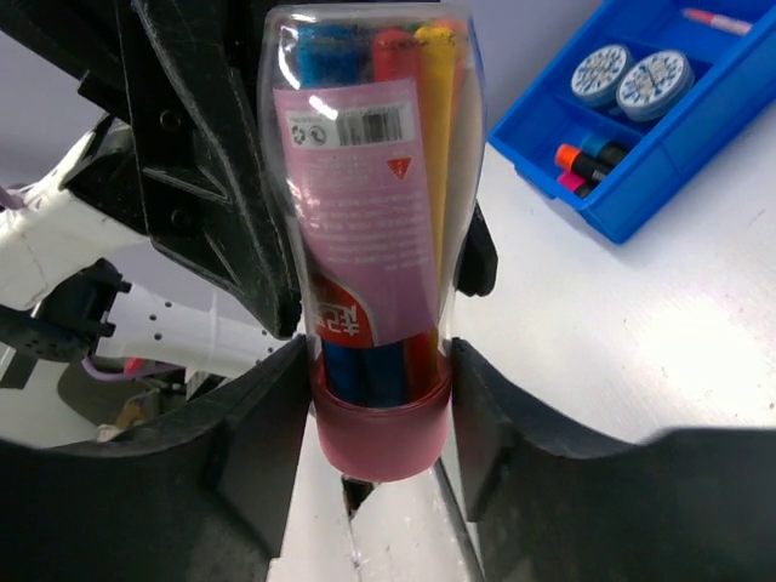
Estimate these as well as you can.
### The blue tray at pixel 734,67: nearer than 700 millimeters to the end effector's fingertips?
yes

